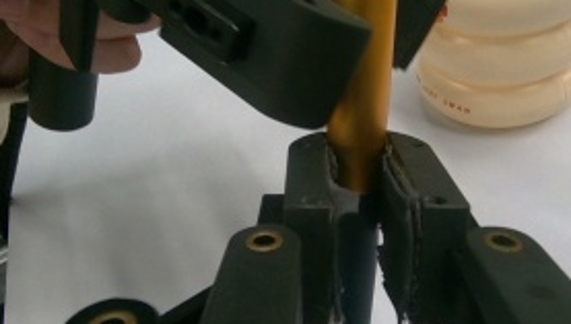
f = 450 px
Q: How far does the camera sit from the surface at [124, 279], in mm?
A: 267 millimeters
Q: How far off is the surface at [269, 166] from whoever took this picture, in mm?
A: 301 millimeters
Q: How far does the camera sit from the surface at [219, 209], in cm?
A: 28.6 centimeters
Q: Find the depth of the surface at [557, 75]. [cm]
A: 24.0 centimeters
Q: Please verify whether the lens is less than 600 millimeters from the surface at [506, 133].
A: yes
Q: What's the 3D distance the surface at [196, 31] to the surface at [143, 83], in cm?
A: 35.4 centimeters
